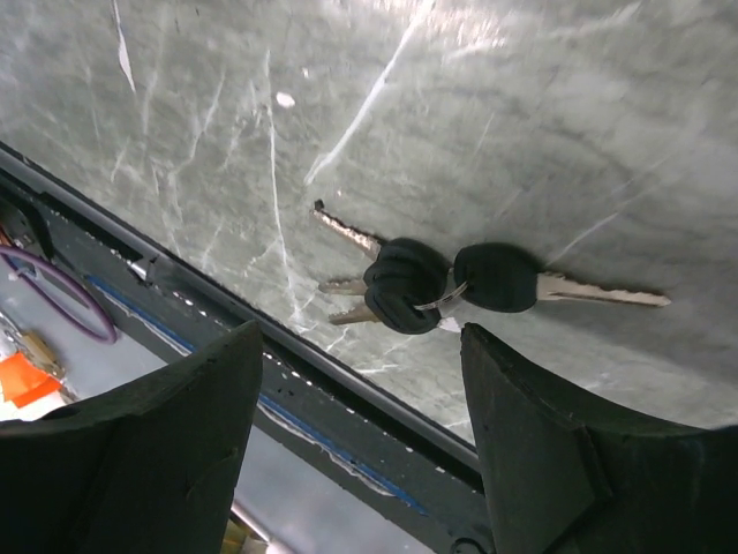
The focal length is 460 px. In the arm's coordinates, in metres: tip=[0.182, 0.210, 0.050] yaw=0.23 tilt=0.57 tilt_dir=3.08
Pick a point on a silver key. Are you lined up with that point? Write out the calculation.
Silver key: pixel (555, 287)
Spot straight below the gripper: (394, 292)
Offset right in the picture ≈ 0.049 m
Offset up in the picture ≈ 0.011 m
Picture right, in the arm's axes = (cos(yaw), sin(yaw)) = (cos(0.23), sin(0.23)) = (0.974, 0.228)
Picture up, in the arm's axes = (-sin(yaw), cos(yaw)) = (-0.228, 0.974)
Move = offset right · picture right + offset up · picture up = 0.049 · (0.974, 0.228) + 0.011 · (-0.228, 0.974) = (0.045, 0.022) m
Target = tip + move = (0.182, 0.210) + (0.045, 0.022) = (0.227, 0.232) m
Length of the move = √(0.045² + 0.022²) = 0.050 m
Lined up (within 0.02 m)? 0.050 ≥ 0.02, so no
